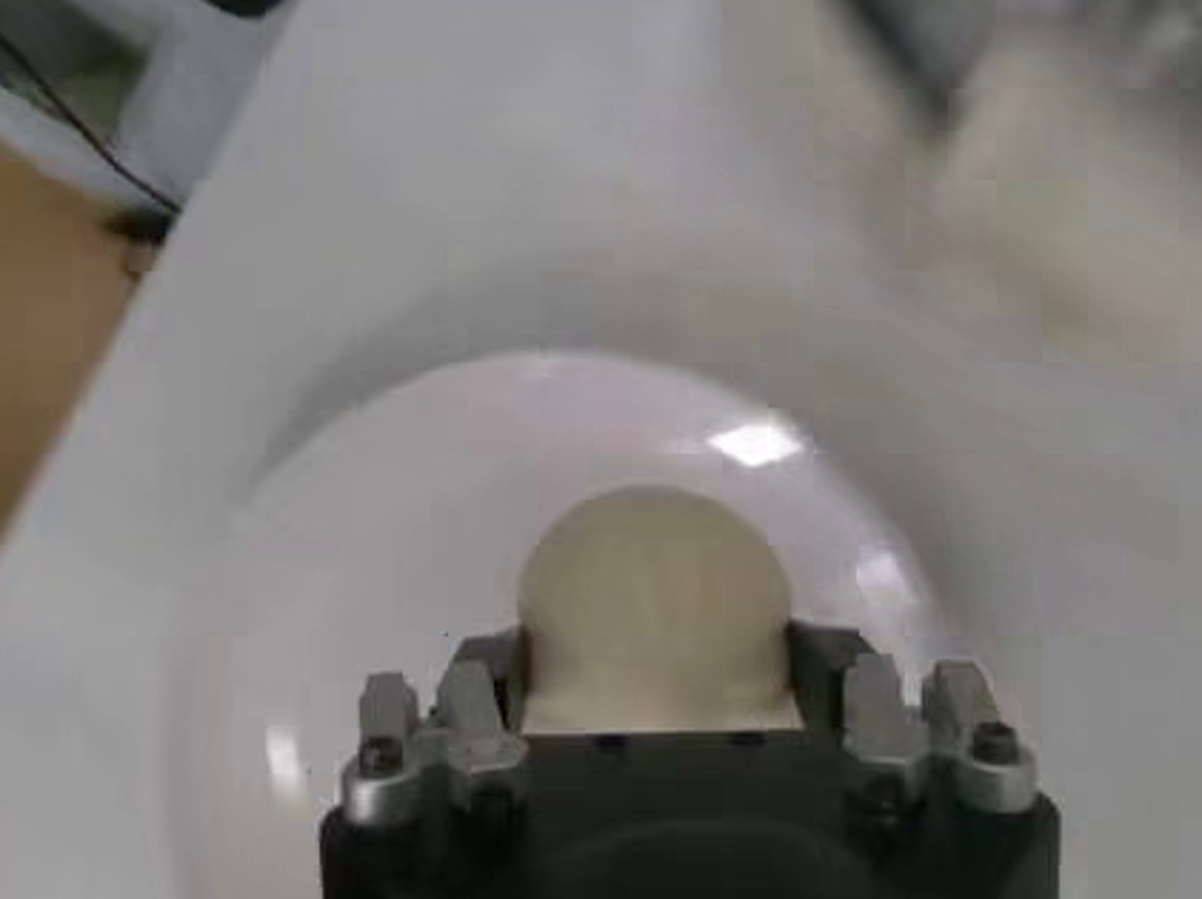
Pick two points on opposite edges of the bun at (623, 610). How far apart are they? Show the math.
Real size ≈ 6.6 cm
Edge pixels: (518, 615), (789, 603)
Apparent size = √((789 − 518)² + (615 − 603)²) = 271 px
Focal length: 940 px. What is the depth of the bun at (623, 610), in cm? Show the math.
Depth = focal length × real size ÷ apparent size = 940 × 6.6 ÷ 271 = 22.9 cm
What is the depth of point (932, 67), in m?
0.240
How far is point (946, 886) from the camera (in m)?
0.130
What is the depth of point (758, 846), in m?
0.135
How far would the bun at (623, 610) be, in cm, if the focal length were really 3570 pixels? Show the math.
Depth = focal length × real size ÷ apparent size = 3570 × 6.6 ÷ 271 = 86.9 cm
